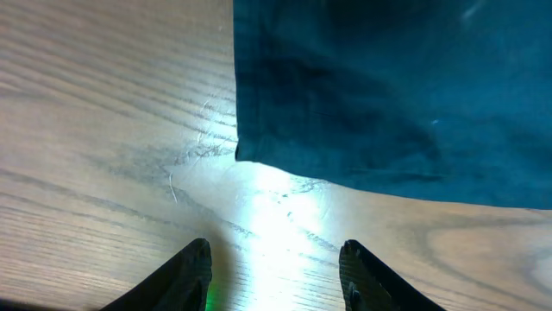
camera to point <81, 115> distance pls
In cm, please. 17.9 cm
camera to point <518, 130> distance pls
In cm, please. 17.6 cm
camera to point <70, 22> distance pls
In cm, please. 15.7 cm
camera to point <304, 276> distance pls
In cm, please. 23.1 cm
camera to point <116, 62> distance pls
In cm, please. 16.6 cm
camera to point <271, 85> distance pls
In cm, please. 16.8 cm
